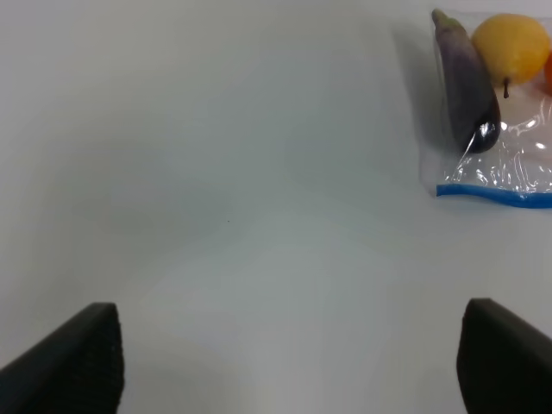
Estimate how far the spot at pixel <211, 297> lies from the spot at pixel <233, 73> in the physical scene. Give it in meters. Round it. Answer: 0.26 m
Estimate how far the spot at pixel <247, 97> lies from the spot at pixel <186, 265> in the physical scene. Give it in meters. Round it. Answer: 0.20 m
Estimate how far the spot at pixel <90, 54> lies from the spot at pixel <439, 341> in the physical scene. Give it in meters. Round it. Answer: 0.45 m
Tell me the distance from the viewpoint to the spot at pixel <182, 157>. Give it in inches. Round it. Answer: 19 in
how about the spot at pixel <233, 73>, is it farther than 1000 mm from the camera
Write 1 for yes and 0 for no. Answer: 0
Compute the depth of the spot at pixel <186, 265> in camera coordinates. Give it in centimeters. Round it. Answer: 42 cm
